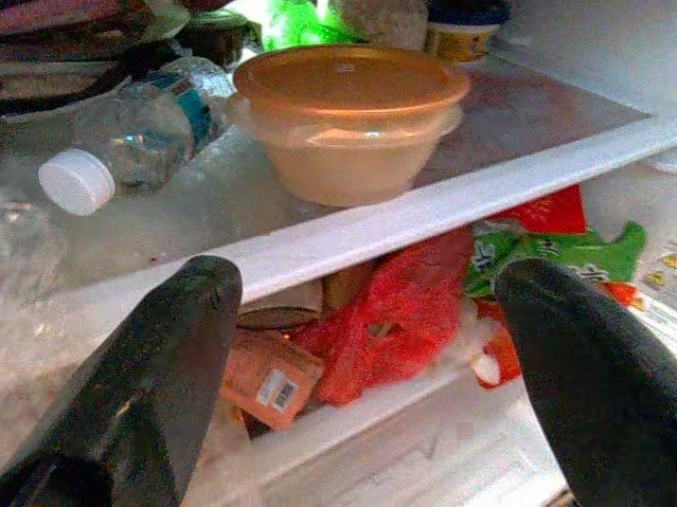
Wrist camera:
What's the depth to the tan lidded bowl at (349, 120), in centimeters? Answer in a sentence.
The z-distance from the camera to the tan lidded bowl at (349, 120) is 19.7 cm.
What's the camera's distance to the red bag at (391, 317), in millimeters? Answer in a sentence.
The distance between the lens and the red bag at (391, 317) is 360 mm.
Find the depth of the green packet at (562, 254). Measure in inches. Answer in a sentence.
The green packet at (562, 254) sits 14.9 in from the camera.
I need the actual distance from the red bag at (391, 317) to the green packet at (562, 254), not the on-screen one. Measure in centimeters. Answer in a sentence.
A straight line from the red bag at (391, 317) to the green packet at (562, 254) would be 16.2 cm long.
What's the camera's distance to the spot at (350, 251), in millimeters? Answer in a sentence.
Looking through the camera, the spot at (350, 251) is about 221 mm away.
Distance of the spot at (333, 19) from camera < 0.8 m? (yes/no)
Yes
